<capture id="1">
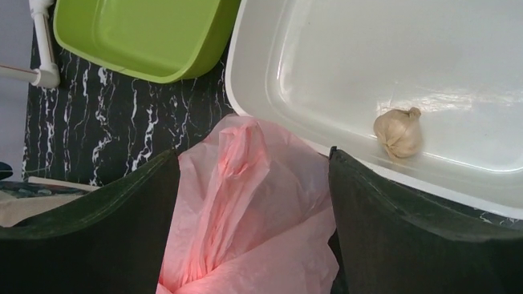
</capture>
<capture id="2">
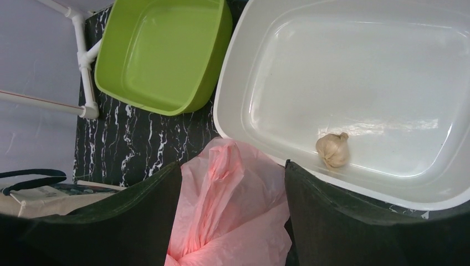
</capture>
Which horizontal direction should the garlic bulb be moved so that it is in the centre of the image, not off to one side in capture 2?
Left

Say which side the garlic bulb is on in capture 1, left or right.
Right

